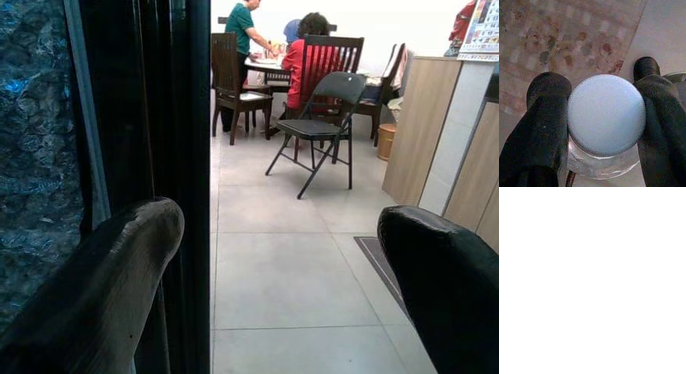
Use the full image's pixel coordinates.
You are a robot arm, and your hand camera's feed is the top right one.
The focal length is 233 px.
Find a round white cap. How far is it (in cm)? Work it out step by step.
Pixel: (605, 113)
Endpoints: (606, 74), (606, 156)
Span in pixels = 156 − 74 = 82 px
True span ≈ 2.8 cm
Depth = focal length × true span ÷ span in pixels = 233 × 2.8 ÷ 82 = 8.0 cm
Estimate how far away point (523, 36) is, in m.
0.659
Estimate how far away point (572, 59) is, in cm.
65.4
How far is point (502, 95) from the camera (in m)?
0.694
